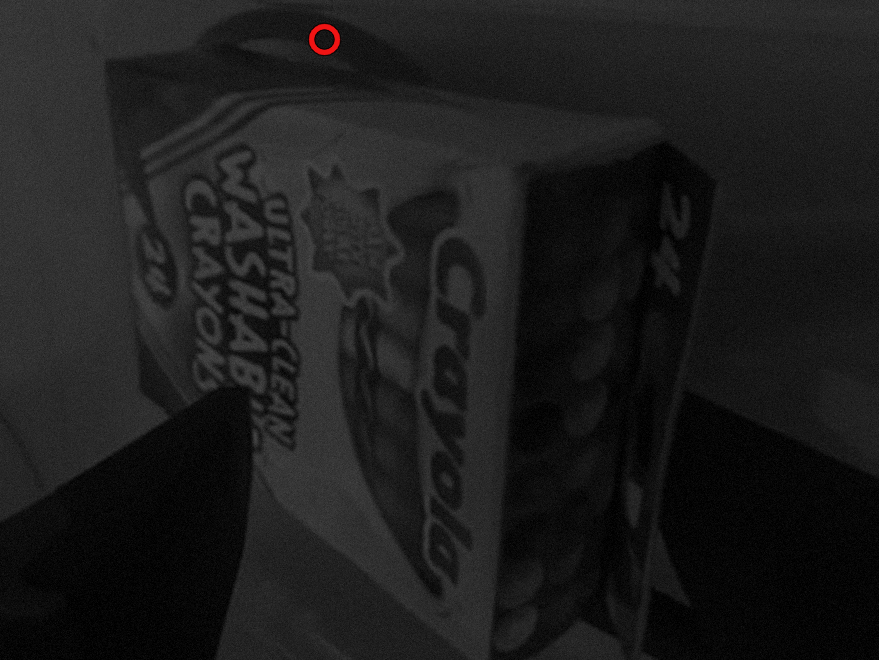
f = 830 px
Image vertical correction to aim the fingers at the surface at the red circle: Up
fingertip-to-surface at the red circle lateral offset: Left 21 mm
